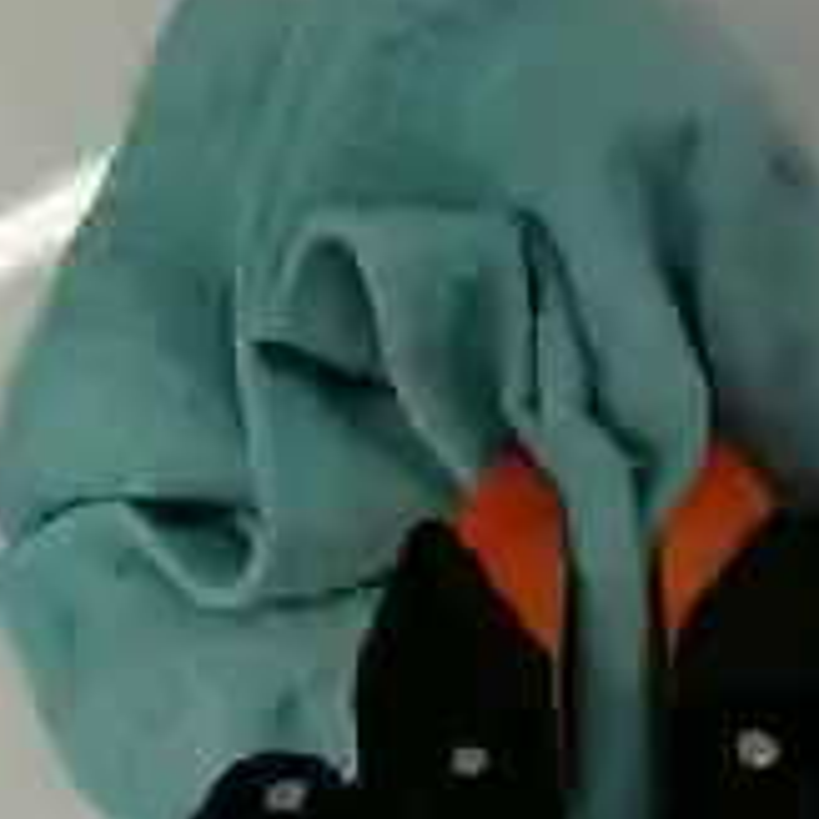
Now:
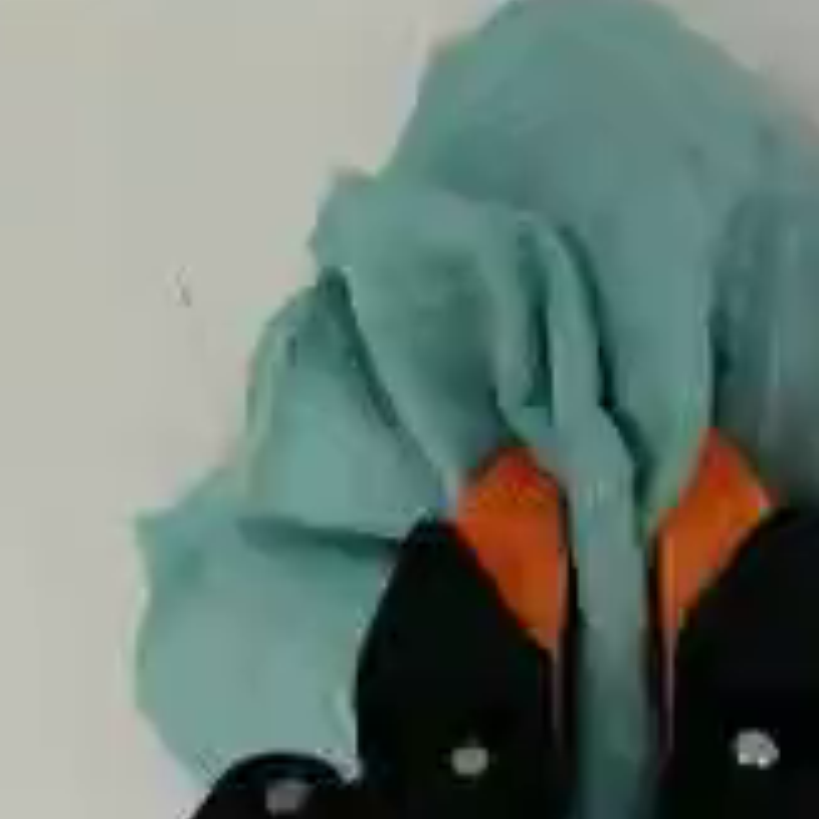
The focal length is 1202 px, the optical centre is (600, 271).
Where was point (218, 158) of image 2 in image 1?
out of view
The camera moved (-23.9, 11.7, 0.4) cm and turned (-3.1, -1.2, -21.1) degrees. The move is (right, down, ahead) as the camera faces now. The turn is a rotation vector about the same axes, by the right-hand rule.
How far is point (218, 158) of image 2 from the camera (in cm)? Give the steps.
Same point in image 1: out of view, so can't triangulate
Estimated depth ≈ 29.7 cm
